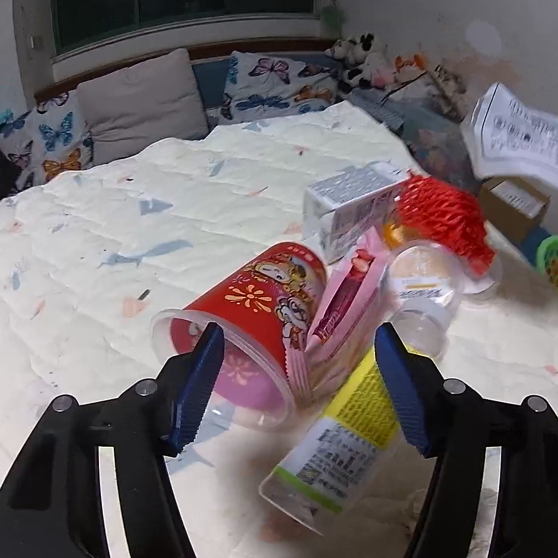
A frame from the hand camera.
Seen through the back of a slide of this image, which side holds the quilted bed cover @ column 111, row 237, left or right? Right
If you faced the camera, which of your ears, right or left, would be farther from the small sealed cup @ column 422, row 276? Right
